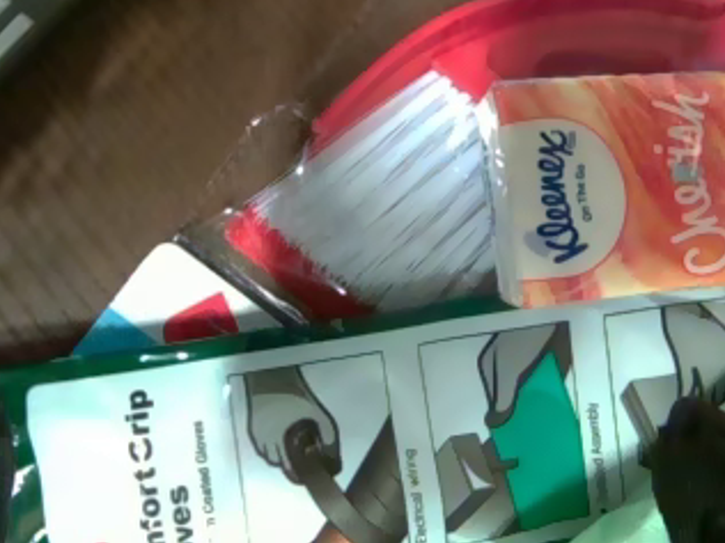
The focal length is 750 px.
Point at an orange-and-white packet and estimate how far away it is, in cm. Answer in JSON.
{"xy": [655, 193], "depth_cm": 17.4}
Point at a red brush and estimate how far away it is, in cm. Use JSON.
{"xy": [368, 230], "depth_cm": 20.7}
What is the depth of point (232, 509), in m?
0.186
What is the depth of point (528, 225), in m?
0.175
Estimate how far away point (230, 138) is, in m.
0.214
